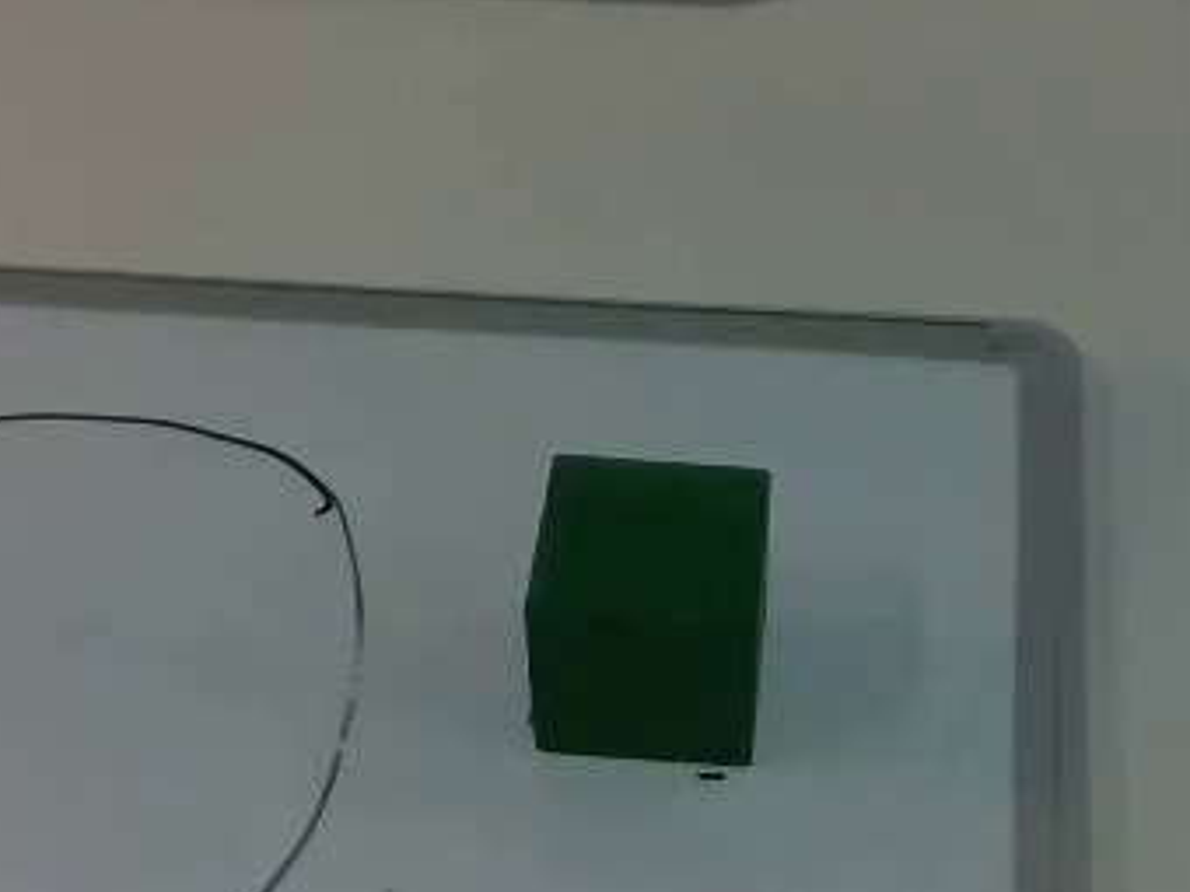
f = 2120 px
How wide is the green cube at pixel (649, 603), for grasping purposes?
About 2.0 inches.
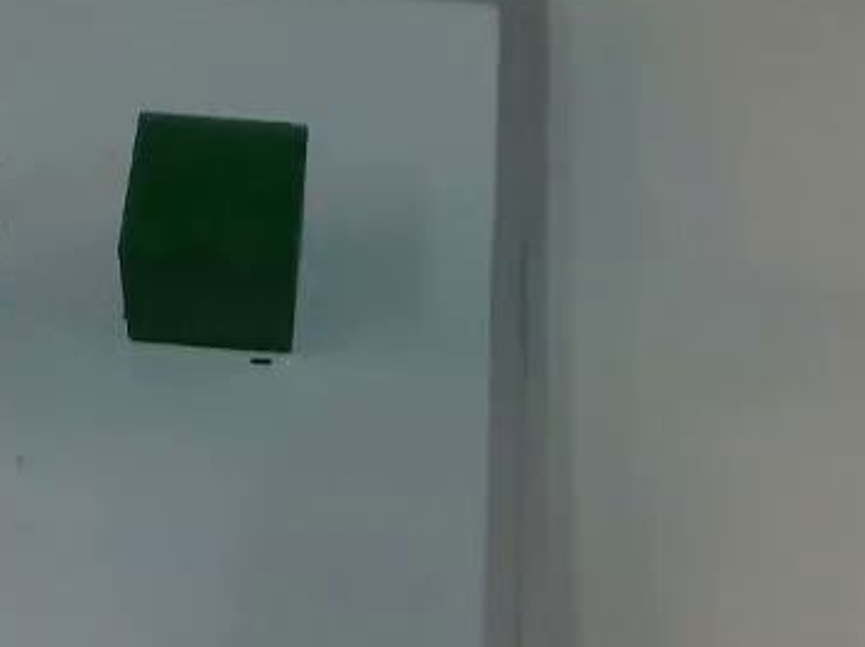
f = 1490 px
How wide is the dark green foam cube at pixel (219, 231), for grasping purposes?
About 2.0 inches.
